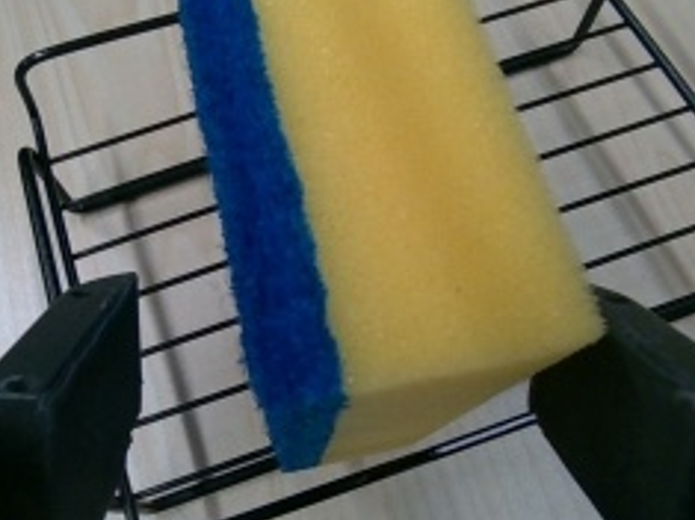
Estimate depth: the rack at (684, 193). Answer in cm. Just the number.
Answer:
23.2
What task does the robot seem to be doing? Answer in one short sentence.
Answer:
It seems to be placing a sponge on a wire rack or picking it up from there.
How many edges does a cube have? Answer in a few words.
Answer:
12 edges
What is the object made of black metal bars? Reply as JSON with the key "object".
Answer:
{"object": "wire rack"}
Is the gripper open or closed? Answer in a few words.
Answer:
Open, with jaws wide apart
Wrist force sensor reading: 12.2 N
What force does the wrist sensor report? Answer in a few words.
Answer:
12.2 N
